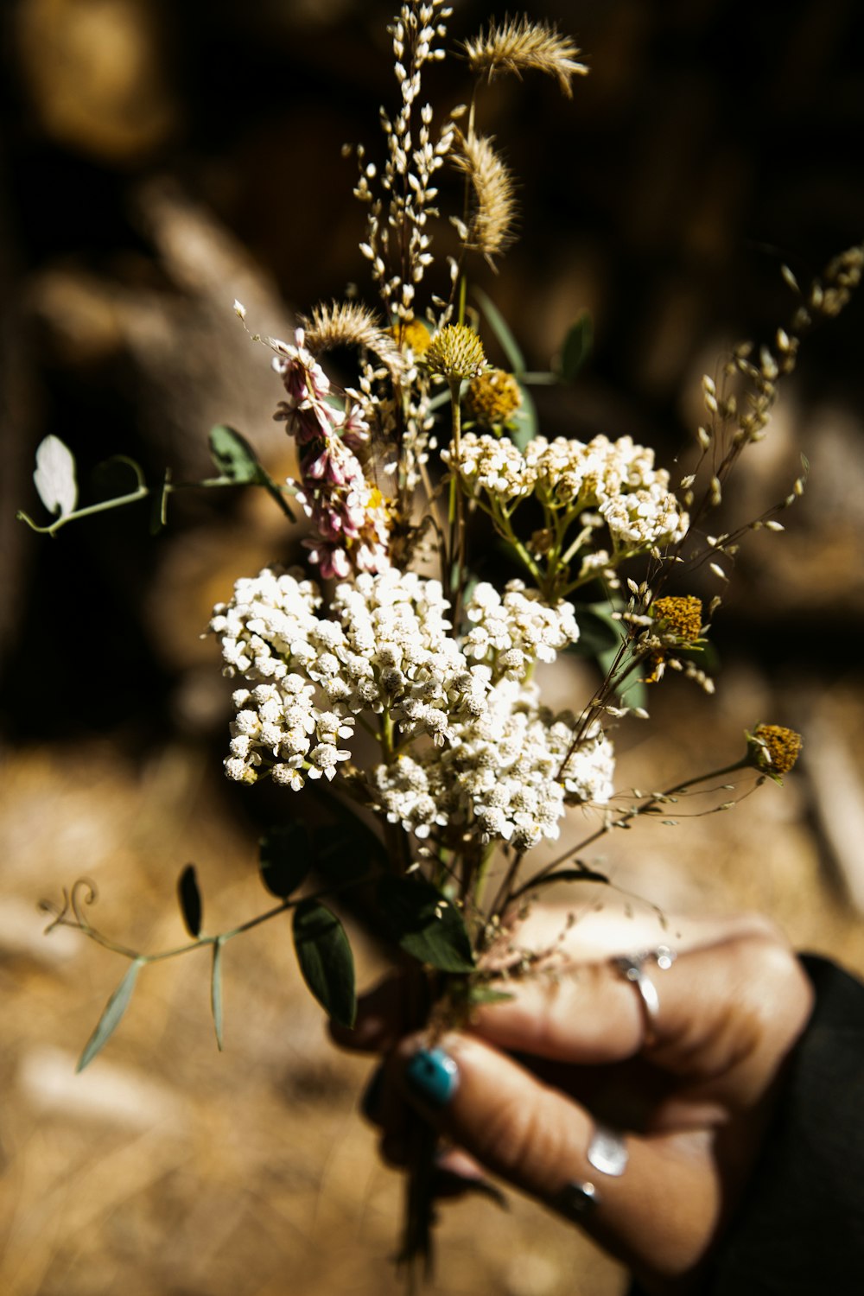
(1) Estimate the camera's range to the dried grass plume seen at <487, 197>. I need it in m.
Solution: Roughly 0.223m from the viewpoint.
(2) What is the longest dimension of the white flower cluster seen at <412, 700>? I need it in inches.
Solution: About 3.2in, I think.
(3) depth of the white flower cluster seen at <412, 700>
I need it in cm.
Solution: It's about 22.0cm away.
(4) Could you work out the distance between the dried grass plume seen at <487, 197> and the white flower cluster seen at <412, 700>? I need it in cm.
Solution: Just about 9.5cm.
